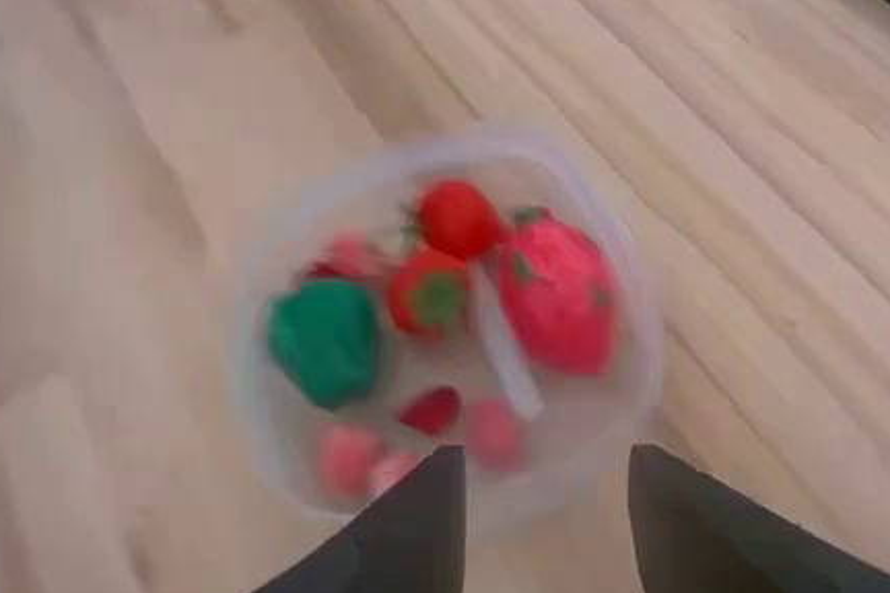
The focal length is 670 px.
Query: How far are the gripper fingertips from the produce at (429, 291) in millimetres? Answer in JSON.
Result: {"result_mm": 184}
